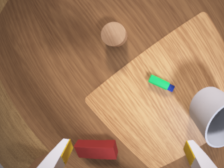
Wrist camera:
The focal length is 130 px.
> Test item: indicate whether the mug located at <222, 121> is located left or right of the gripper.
right
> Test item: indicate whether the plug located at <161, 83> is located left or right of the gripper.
right
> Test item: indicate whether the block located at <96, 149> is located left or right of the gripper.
left
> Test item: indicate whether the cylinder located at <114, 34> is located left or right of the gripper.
left
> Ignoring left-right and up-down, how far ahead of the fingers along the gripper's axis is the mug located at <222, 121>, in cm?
approx. 10 cm
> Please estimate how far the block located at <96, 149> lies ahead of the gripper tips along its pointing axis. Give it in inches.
approx. 4 in
